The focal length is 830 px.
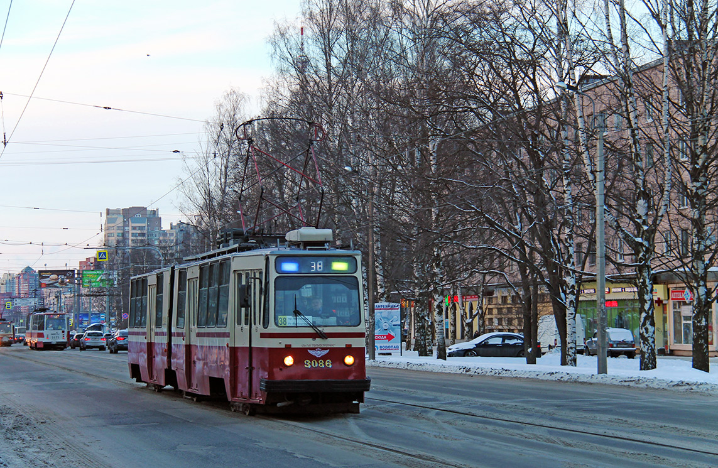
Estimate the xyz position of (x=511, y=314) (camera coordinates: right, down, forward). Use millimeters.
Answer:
(11393, 6001, 62094)

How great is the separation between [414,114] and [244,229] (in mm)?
13060

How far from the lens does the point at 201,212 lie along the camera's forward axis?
56531 mm

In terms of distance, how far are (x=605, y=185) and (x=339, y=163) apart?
12.4m

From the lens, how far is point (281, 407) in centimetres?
1351

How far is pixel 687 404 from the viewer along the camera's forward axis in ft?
52.6

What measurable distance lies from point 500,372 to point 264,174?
17.9 metres

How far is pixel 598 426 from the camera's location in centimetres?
1196

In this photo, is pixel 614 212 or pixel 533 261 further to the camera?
pixel 614 212

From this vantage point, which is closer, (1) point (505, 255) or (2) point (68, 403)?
(2) point (68, 403)

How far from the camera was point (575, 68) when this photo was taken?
26.2 metres

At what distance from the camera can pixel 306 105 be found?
39.1m

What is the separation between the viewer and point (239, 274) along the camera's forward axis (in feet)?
46.0

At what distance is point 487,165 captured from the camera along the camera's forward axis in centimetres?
2731

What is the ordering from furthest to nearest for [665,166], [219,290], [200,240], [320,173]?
[200,240] → [320,173] → [665,166] → [219,290]

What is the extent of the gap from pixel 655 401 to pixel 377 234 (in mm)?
21334

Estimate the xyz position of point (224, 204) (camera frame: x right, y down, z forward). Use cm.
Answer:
(-831, -183, 5144)

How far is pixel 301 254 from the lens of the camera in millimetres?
13266

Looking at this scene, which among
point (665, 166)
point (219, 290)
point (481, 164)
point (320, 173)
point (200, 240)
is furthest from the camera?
point (200, 240)

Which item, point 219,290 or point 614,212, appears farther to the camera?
point 614,212

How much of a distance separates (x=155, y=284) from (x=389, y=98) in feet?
39.9

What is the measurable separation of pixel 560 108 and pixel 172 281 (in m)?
15.4

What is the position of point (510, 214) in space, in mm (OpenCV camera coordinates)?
(5473, -704, 30078)
